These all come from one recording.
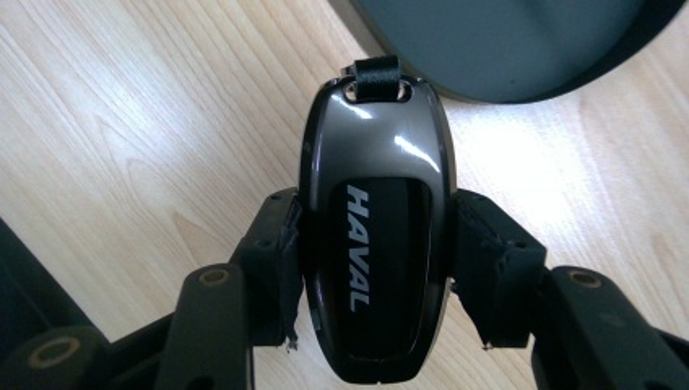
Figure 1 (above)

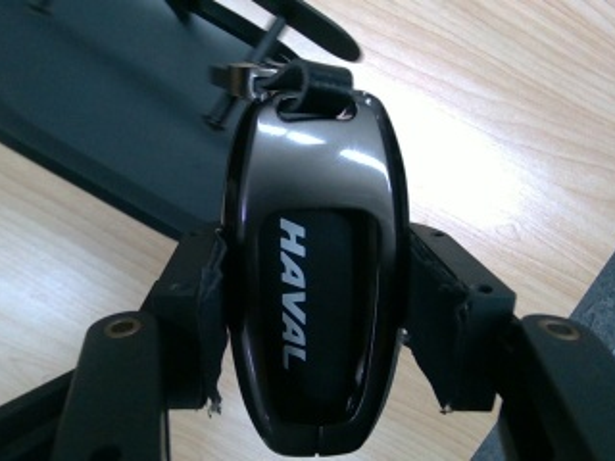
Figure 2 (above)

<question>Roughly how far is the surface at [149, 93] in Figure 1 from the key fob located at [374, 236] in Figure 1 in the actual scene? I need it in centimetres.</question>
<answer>About 19cm, straight-line.</answer>
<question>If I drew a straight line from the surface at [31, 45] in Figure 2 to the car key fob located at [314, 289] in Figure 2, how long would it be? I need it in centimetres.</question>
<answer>Roughly 32cm in a straight line.</answer>
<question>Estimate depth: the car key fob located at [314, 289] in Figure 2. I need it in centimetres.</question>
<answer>About 9cm.</answer>
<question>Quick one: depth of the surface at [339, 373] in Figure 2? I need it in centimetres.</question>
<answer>I'd say 10cm.</answer>
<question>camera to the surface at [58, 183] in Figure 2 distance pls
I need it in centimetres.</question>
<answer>Somewhere near 31cm.</answer>
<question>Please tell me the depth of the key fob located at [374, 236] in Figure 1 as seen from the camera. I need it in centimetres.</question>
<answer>The depth is 9cm.</answer>
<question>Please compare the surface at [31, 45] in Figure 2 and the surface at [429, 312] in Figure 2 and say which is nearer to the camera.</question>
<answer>The surface at [429, 312] in Figure 2 is the nearer one.</answer>
